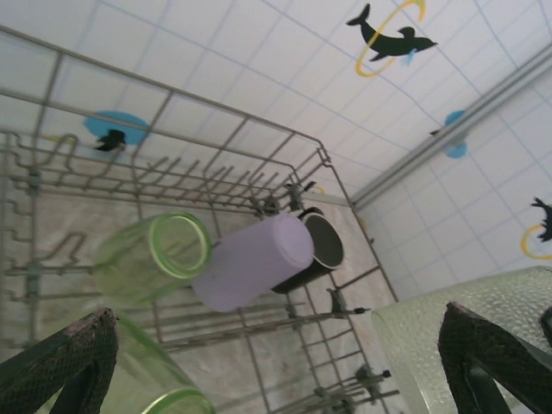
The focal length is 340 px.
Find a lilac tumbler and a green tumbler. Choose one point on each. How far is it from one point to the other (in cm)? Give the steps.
Lilac tumbler: at (254, 259), depth ~ 33.7 cm
Green tumbler: at (151, 254), depth ~ 28.0 cm
Offset in the image plane ~ 8.3 cm
Depth offset = 33.7 - 28.0 = 5.7 cm
Straight-line distance = sqrt(offset in the image plane**2 + depth offset**2) = sqrt(8.3**2 + 5.7**2) = 10.1 cm
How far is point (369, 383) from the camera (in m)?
0.431
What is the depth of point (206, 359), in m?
0.397
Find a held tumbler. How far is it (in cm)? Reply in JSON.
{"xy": [414, 337], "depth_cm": 19.1}
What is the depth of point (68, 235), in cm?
37.6
